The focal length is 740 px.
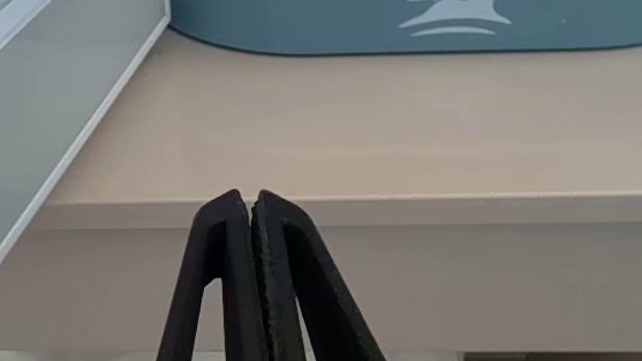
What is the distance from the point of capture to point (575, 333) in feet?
1.251

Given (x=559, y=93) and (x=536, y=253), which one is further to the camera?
(x=559, y=93)

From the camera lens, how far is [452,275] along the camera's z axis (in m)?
0.346

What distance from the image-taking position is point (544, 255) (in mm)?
344

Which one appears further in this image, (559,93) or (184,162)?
(559,93)

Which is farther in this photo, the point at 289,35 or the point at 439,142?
the point at 289,35

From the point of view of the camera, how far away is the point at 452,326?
369 millimetres

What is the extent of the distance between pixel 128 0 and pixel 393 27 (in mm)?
140

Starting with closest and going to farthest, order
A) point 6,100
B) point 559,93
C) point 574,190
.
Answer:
point 6,100 → point 574,190 → point 559,93

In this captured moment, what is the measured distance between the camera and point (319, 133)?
0.355 meters

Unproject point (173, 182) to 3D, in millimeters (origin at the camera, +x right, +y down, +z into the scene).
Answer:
(-64, 1, 317)

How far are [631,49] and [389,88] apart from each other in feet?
0.448

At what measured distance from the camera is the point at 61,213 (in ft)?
0.991

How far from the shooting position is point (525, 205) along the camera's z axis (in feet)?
1.061

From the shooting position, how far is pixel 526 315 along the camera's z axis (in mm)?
369

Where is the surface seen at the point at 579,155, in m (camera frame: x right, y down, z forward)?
(0.109, -0.010, 0.348)

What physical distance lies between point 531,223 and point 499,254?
0.021m

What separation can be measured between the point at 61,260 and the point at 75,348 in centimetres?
6.4

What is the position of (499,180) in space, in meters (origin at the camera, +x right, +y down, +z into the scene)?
(0.072, 0.001, 0.329)

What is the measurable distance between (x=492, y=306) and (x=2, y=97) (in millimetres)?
240

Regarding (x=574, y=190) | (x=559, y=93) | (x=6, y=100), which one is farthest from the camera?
(x=559, y=93)

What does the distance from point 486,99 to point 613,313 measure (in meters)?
0.117

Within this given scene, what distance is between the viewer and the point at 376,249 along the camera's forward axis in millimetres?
331
